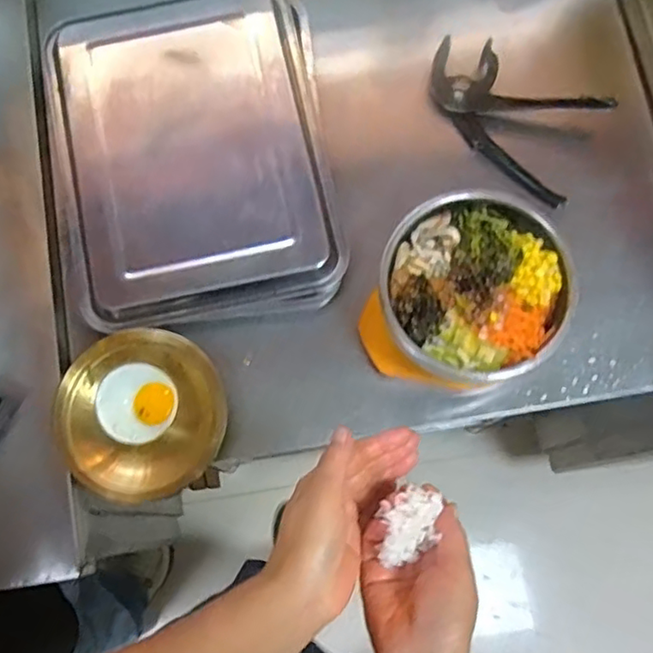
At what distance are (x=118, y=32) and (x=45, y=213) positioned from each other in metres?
0.244

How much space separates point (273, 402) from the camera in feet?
2.227

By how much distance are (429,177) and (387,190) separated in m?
0.050

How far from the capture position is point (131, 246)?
0.662 metres

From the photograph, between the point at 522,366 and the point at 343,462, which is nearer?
the point at 343,462

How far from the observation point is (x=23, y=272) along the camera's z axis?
0.672 meters

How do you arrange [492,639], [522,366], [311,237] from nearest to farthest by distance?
[522,366] → [311,237] → [492,639]

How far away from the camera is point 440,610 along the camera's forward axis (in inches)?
14.60

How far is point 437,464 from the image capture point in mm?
1380

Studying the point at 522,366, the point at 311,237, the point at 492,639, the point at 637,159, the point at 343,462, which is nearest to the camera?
the point at 343,462

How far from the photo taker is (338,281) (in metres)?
0.678

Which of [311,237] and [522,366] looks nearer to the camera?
[522,366]

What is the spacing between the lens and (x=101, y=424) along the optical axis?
0.642 m

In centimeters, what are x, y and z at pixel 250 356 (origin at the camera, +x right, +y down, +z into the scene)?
(-8.4, 3.5, 67.6)

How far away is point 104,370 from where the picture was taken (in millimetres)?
644

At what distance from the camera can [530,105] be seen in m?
0.759

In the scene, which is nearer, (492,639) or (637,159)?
(637,159)

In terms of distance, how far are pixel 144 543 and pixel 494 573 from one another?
774 millimetres

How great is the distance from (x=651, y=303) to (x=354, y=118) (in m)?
0.387

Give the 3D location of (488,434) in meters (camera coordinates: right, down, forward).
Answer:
(0.349, 0.242, 1.354)

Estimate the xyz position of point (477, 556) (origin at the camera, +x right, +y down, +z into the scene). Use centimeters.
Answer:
(32.5, 50.0, 130.7)

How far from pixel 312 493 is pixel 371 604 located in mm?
87

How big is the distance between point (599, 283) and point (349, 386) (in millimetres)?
292
